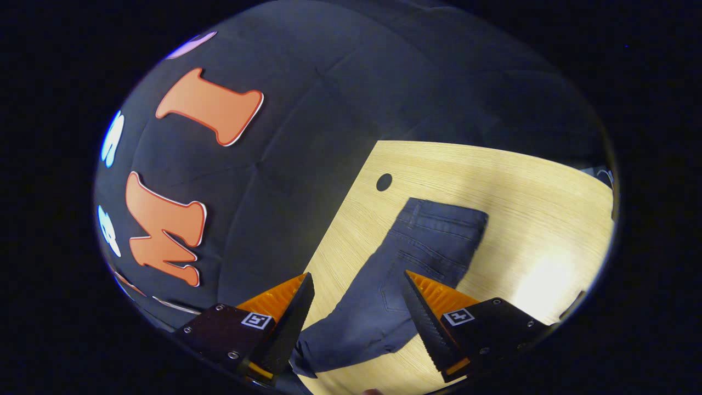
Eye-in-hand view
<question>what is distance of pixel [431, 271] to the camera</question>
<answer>25.0 cm</answer>
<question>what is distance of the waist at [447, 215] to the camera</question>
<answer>28.1 cm</answer>
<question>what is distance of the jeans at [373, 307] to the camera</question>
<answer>29.2 cm</answer>
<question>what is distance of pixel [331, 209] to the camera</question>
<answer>58.4 cm</answer>
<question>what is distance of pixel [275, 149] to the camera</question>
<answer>40.0 cm</answer>
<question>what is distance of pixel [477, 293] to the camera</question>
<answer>17.9 cm</answer>
